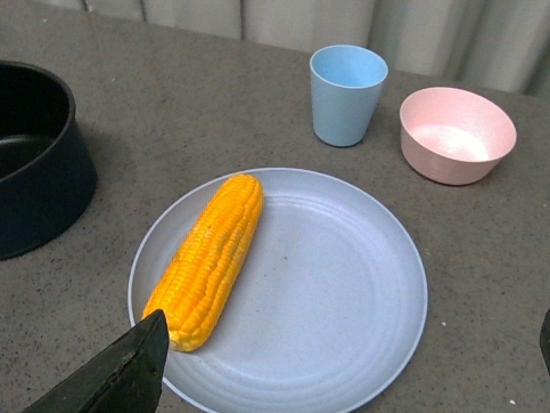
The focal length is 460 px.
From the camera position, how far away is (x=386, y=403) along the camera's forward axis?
306 millimetres

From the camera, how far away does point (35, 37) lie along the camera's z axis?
62.3 centimetres

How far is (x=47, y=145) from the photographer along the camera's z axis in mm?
475

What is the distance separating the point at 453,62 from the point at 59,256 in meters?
0.526

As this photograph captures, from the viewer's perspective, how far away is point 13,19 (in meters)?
0.651

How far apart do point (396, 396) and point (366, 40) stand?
457 mm

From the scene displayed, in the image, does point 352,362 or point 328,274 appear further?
point 328,274

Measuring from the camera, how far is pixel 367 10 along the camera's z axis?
0.564 metres

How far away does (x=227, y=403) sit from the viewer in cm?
29.5

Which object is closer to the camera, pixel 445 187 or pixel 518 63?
pixel 445 187

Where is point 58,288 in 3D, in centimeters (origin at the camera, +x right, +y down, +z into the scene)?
(-17.0, 6.5, 36.8)

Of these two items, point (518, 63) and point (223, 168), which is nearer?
point (223, 168)

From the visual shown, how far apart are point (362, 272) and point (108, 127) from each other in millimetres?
315

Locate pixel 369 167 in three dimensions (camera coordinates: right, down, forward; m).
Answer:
(0.099, -0.041, 0.468)

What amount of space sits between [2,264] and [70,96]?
0.488ft

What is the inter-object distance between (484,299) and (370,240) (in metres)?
0.106

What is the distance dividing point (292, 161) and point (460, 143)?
191mm

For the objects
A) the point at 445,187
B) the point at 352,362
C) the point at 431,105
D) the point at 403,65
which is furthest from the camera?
the point at 403,65

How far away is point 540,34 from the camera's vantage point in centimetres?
52.4

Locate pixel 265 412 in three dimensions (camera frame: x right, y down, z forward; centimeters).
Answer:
(-0.6, 13.4, 29.2)

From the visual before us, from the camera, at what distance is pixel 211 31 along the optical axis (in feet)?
2.102

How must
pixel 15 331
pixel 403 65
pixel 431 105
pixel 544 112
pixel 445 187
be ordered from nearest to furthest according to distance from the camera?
pixel 15 331 → pixel 445 187 → pixel 431 105 → pixel 544 112 → pixel 403 65

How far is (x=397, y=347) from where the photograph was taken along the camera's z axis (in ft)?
1.034
